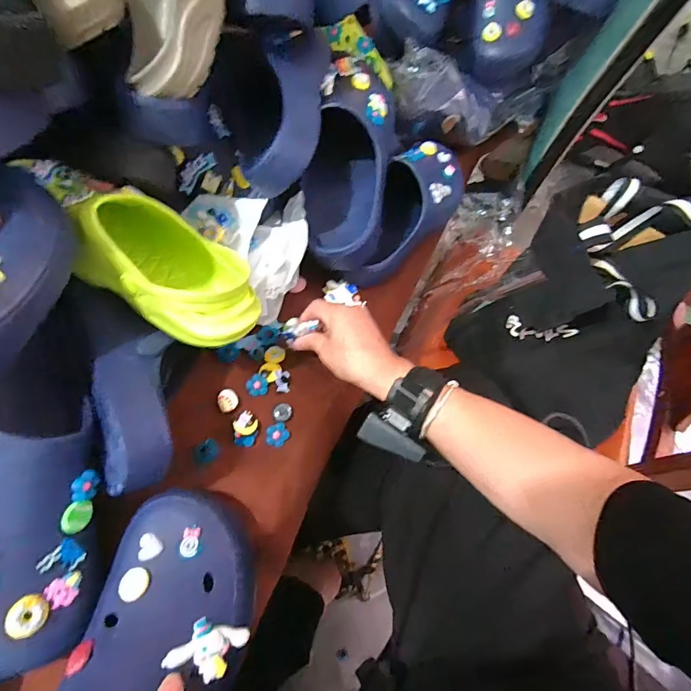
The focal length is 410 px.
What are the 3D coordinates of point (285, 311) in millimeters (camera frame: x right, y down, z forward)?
(-80, -46, 551)

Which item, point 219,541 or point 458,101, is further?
point 458,101

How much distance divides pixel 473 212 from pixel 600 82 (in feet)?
0.910

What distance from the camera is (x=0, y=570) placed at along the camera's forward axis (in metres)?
0.297

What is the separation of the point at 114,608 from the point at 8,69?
1.385ft

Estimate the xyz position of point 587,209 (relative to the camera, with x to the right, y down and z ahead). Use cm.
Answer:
(40.7, -22.9, 69.6)

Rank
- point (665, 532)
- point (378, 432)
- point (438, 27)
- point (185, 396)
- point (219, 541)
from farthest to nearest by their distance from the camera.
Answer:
1. point (438, 27)
2. point (185, 396)
3. point (378, 432)
4. point (219, 541)
5. point (665, 532)

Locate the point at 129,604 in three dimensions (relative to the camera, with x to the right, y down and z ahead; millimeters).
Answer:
(-162, 194, 311)

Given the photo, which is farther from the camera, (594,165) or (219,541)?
(594,165)

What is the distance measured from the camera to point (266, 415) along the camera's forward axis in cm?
46.8

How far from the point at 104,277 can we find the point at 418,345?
0.507 meters

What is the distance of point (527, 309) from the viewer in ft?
1.951

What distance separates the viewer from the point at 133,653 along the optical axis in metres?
0.290

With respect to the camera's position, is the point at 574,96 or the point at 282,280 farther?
the point at 574,96

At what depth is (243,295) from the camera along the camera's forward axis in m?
0.420

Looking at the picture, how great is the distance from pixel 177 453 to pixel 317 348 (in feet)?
0.598

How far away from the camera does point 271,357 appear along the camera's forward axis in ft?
1.647

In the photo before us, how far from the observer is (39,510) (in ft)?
1.029

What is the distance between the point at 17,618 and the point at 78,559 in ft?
0.155

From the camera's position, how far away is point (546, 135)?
831 mm

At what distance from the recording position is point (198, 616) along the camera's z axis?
0.322m

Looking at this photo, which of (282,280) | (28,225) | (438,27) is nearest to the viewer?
(28,225)

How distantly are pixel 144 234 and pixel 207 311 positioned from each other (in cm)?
14.4
